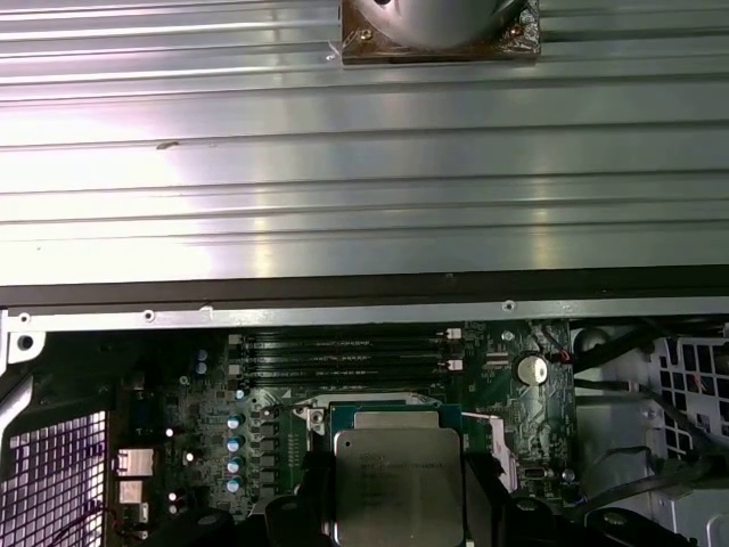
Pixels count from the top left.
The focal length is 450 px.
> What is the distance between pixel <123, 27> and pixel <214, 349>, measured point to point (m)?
About 0.288m.
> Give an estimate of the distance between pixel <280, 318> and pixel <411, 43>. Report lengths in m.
About 0.282m.
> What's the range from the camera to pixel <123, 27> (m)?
About 0.380m.
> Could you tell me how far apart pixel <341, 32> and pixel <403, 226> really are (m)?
About 0.170m.
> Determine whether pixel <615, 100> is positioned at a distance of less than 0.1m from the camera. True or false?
False.
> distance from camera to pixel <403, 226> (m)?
About 0.353m.
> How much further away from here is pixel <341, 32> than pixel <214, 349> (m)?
About 0.049m.
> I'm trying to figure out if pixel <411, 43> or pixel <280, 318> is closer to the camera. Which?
Pixel <280, 318>.
